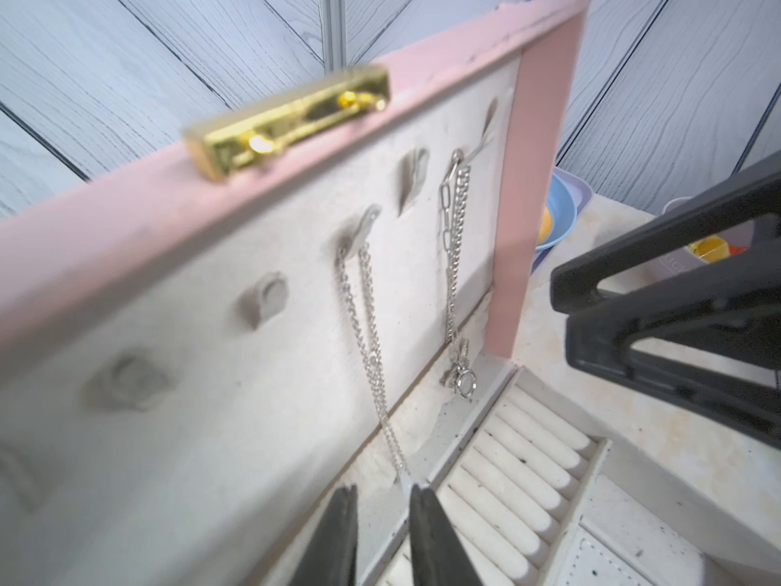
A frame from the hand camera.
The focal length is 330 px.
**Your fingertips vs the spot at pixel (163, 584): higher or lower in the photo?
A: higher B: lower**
A

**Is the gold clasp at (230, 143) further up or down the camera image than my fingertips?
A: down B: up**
B

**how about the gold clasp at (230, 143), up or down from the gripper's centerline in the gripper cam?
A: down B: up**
B

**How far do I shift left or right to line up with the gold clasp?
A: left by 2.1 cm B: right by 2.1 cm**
A

